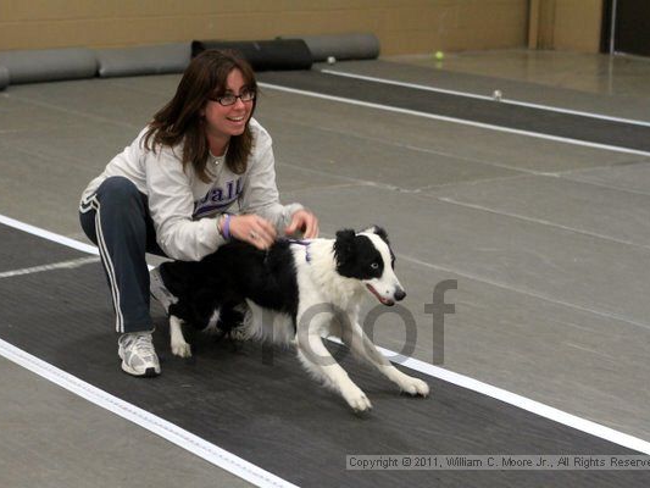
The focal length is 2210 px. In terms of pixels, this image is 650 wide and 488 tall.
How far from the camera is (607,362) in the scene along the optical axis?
7022 mm

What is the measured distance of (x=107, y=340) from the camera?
7220 mm

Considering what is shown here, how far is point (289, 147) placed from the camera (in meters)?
13.7

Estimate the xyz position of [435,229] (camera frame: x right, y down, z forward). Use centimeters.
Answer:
(51, -6, 1011)

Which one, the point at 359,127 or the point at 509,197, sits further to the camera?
the point at 359,127

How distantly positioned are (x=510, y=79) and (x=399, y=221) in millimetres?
10407

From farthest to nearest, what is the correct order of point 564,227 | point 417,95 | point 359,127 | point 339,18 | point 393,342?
point 339,18, point 417,95, point 359,127, point 564,227, point 393,342

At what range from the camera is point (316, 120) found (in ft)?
51.4

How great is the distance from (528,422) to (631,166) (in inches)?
286

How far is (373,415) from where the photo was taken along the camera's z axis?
20.1 feet

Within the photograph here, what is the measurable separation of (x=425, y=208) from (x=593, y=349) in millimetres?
3730

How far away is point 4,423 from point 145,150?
1.19 metres

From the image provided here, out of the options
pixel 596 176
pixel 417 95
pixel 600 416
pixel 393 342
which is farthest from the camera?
pixel 417 95

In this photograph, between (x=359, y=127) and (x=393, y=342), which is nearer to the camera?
(x=393, y=342)

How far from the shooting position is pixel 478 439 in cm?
585

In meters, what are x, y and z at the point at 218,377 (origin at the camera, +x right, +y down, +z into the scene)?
(-0.32, 0.40, 6.64)

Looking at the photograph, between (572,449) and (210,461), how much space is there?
0.96 metres

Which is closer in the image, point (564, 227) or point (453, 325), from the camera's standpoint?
point (453, 325)

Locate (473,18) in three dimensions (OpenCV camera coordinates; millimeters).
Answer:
(1680, -2541, 24979)

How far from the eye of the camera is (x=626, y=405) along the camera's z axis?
20.9 ft

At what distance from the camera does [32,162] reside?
12618mm

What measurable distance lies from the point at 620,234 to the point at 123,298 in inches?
155

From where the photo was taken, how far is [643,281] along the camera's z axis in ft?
28.6
